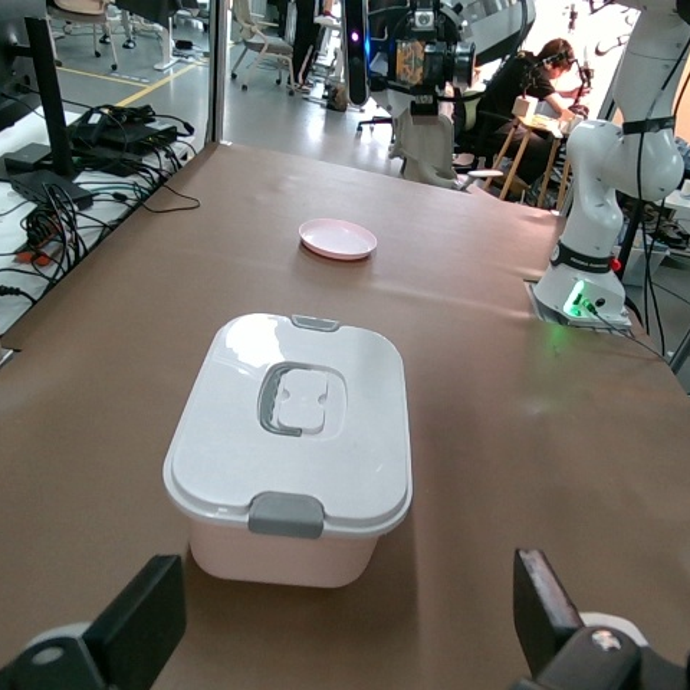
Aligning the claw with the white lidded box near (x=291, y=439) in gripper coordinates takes 8.7 cm left and 6.1 cm down.
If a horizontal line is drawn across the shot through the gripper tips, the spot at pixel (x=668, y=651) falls below it.
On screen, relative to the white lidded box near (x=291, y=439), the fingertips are lower.
